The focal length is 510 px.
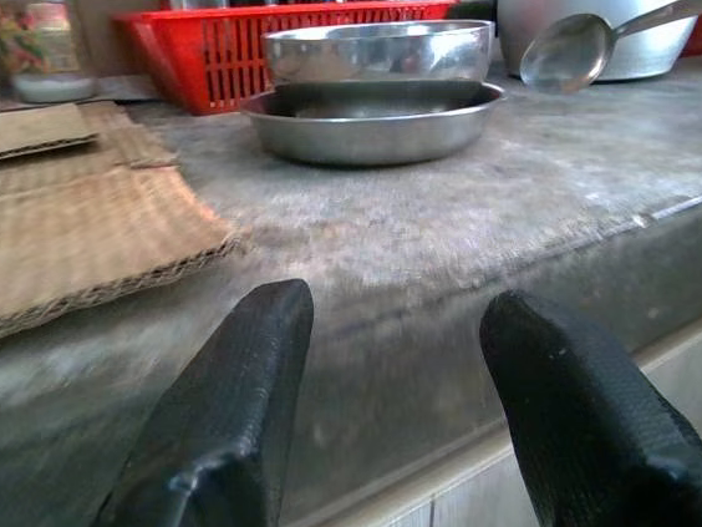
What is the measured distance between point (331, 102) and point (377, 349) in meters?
0.176

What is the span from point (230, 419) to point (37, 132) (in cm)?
36.5

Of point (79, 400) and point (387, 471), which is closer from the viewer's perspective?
point (79, 400)

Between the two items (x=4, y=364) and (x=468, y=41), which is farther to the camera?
(x=468, y=41)

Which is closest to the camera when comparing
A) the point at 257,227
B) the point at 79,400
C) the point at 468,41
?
the point at 79,400

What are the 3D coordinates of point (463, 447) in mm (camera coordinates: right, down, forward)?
(46, 75, 206)

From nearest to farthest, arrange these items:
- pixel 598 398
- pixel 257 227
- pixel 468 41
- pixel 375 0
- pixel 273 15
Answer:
pixel 598 398, pixel 257 227, pixel 468 41, pixel 273 15, pixel 375 0

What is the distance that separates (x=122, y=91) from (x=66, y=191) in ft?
1.092

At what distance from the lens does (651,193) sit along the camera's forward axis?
22.6 cm

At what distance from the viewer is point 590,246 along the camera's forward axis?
191 mm

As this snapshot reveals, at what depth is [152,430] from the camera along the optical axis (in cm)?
6.2

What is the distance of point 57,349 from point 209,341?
8.2cm

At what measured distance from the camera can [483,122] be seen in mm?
276

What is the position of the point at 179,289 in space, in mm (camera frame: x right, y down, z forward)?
(-55, 8, 164)

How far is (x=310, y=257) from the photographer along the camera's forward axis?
0.604 ft

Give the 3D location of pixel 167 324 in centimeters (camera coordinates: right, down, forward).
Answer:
(-5.3, 1.8, 14.8)

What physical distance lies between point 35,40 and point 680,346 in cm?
55.4

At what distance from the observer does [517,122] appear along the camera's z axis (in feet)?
1.204

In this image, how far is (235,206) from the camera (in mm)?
236

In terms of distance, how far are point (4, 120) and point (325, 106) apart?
242 millimetres

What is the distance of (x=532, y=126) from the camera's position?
1.158ft

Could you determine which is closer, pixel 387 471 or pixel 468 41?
pixel 387 471

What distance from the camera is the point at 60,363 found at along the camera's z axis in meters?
0.133
